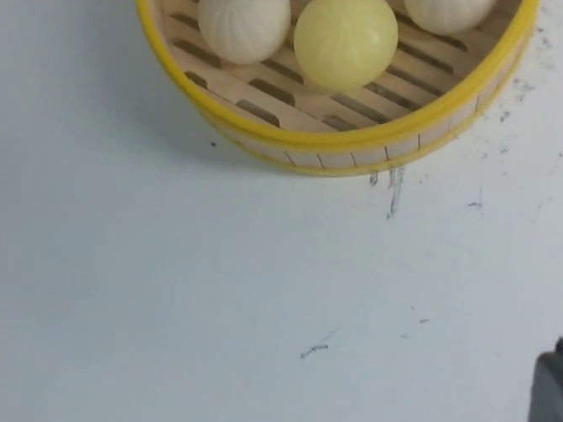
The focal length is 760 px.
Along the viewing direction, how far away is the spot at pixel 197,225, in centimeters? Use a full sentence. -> From where the picture was taken, the spot at pixel 197,225 is about 46.5 cm away.
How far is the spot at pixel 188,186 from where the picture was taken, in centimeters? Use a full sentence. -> The estimated depth of the spot at pixel 188,186 from the camera is 47.2 cm.
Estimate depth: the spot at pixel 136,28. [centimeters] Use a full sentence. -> Along the camera's viewing axis, the spot at pixel 136,28 is 50.5 cm out.
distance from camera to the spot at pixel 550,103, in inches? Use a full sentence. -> The camera is separated from the spot at pixel 550,103 by 17.0 in.
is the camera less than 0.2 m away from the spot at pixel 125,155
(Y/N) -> N
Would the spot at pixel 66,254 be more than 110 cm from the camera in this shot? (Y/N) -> N
